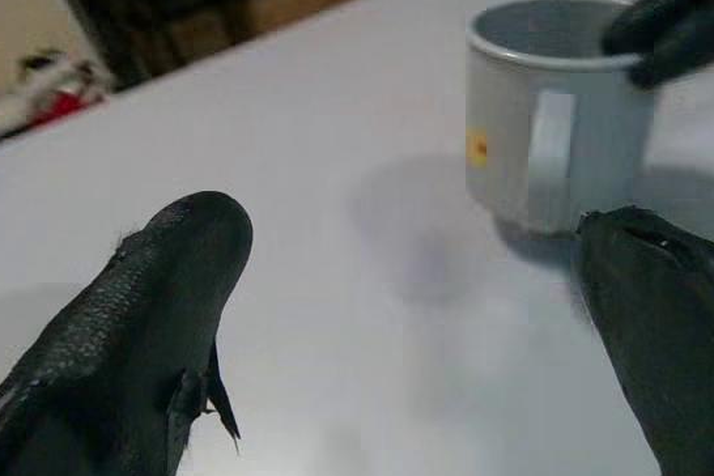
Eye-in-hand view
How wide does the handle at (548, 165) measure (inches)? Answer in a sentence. I'd put it at 0.5 inches.
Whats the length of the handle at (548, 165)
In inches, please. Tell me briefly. 2.2 inches or so.
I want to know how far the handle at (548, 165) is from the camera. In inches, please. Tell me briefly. About 7.5 inches.
